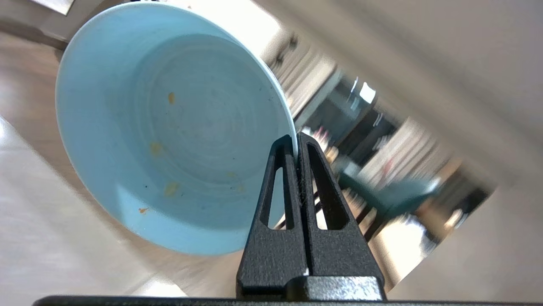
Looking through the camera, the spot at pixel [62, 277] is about 70.3 centimetres away.
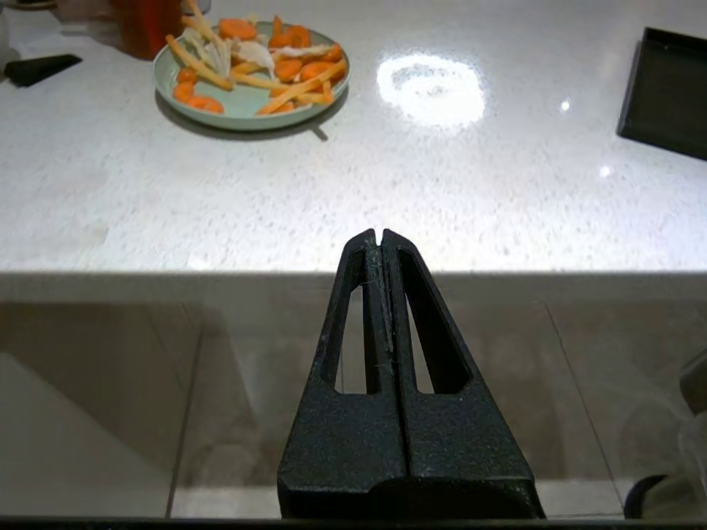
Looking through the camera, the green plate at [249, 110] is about 45.5 centimetres away.
